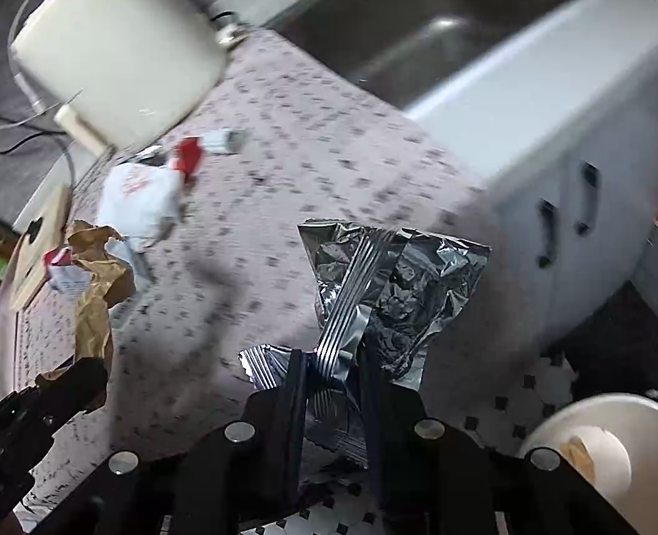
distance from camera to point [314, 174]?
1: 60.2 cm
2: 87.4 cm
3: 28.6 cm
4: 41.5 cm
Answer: 3
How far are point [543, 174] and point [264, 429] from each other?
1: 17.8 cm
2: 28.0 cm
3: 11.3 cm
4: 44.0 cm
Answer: 2
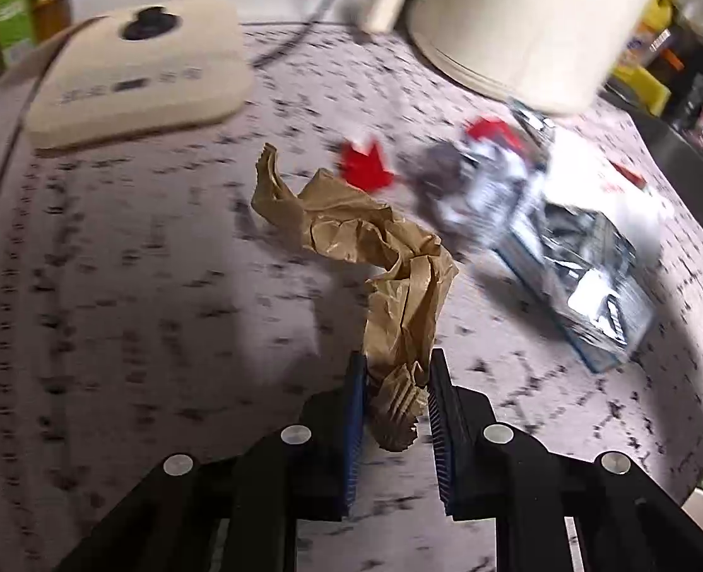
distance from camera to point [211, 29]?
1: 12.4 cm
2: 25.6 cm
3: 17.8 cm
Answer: 2
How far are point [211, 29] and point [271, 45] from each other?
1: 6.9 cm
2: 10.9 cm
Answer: 1
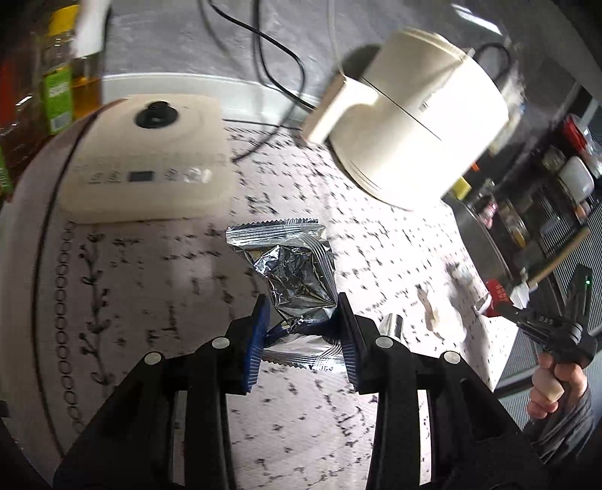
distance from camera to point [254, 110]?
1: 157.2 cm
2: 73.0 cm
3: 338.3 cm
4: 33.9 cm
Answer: 4
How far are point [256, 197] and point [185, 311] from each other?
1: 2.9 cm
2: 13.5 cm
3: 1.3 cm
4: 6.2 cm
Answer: 2
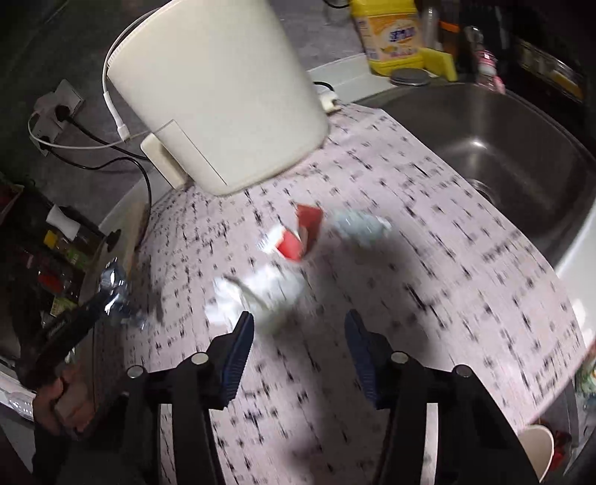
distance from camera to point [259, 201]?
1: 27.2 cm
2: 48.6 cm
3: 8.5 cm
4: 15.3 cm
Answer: 1
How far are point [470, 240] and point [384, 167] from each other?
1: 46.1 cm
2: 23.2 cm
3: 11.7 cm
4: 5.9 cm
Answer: 3
